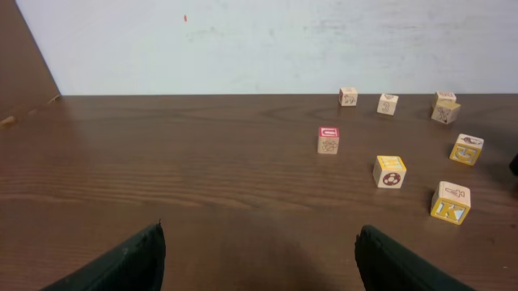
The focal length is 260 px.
the faint-drawing cube located at [452, 195] sideways distance from gripper:
Right 207 mm
lateral correction for the small cream-white wooden ladybird cube located at [389, 172]:
Right
